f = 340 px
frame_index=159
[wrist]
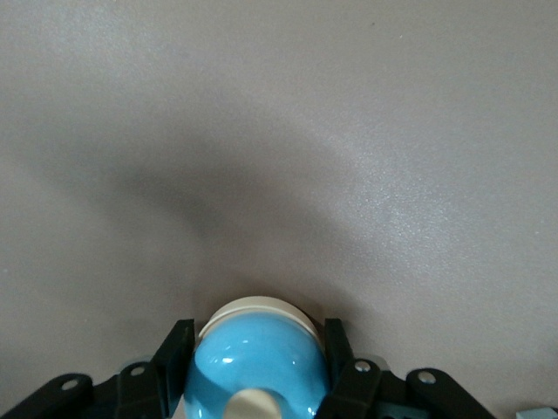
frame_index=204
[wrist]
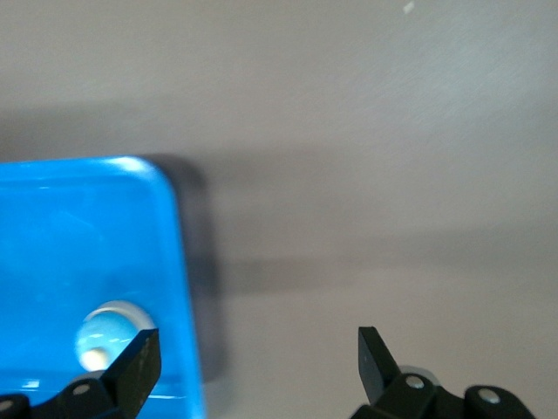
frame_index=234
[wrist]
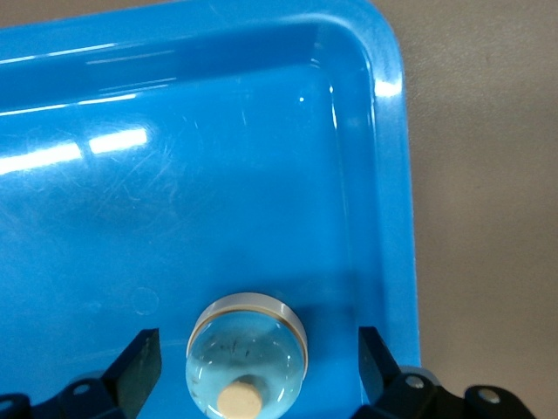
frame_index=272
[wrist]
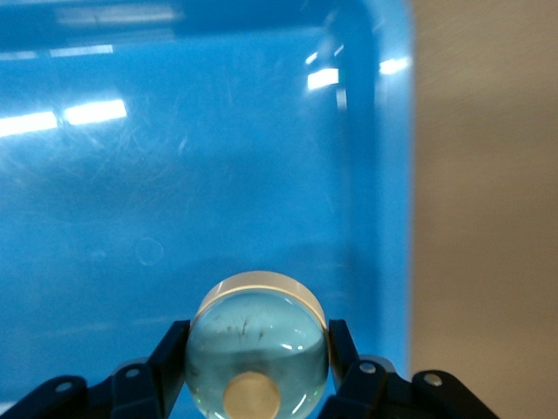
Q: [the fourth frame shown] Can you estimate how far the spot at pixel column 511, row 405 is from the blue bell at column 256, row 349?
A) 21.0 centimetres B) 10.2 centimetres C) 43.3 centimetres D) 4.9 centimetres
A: A
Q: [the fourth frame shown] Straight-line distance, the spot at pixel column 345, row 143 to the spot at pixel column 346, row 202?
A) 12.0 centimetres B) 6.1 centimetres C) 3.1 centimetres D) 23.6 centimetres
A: C
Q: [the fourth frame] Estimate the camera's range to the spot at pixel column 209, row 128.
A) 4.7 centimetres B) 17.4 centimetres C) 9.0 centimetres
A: B
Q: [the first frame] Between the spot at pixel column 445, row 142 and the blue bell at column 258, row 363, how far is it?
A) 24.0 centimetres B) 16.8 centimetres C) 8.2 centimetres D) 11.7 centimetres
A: D
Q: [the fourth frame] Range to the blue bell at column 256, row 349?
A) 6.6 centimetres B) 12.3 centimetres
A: B
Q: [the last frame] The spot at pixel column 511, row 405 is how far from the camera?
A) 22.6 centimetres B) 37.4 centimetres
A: A
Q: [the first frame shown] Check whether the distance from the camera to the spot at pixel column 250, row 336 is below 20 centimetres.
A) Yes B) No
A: A
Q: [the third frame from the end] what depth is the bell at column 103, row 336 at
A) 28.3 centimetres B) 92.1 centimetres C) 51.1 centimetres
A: A
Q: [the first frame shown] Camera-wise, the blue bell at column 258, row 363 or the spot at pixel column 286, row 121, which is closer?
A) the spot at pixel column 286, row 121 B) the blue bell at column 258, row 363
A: B
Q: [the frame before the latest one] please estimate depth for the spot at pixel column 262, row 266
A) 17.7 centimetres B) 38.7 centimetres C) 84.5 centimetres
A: A
